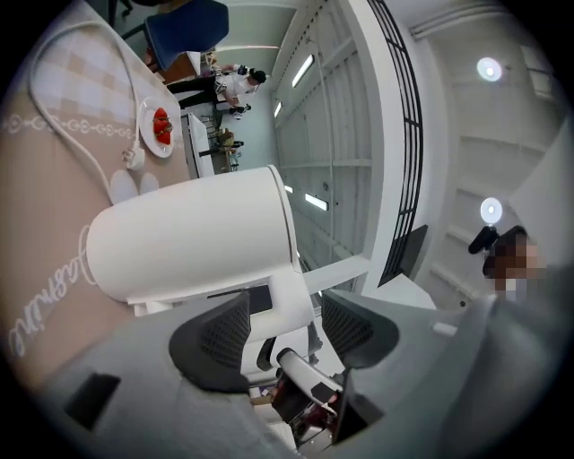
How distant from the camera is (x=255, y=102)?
14.044 ft

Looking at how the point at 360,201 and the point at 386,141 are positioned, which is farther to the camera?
the point at 360,201

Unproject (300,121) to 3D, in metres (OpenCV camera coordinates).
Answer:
(0.401, -3.170, 3.449)

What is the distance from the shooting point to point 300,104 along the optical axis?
313.4cm

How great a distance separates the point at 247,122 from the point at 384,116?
17.348ft

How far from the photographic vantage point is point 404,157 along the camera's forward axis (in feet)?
5.109

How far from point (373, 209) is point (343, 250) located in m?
1.592

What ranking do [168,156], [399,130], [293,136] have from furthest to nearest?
[293,136] → [399,130] → [168,156]

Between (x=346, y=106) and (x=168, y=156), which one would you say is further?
(x=346, y=106)

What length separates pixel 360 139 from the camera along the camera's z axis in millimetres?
1776

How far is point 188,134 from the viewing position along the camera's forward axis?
841 millimetres

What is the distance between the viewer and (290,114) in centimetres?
390.7

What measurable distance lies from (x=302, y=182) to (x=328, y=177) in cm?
162.0

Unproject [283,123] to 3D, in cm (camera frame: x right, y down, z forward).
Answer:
(-14.1, -405.0, 452.2)

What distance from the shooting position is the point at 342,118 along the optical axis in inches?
78.01

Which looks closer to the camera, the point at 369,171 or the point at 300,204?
the point at 369,171

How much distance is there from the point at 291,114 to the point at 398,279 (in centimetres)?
574.6

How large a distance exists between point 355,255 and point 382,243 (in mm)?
477

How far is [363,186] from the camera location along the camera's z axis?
2.045 meters

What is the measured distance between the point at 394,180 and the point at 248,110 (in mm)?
5837

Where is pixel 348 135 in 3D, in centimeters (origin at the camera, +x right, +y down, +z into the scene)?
(106.9, -160.6, 200.0)

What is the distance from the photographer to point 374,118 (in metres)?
1.192

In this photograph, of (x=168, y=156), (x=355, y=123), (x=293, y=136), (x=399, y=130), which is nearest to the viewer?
(x=168, y=156)
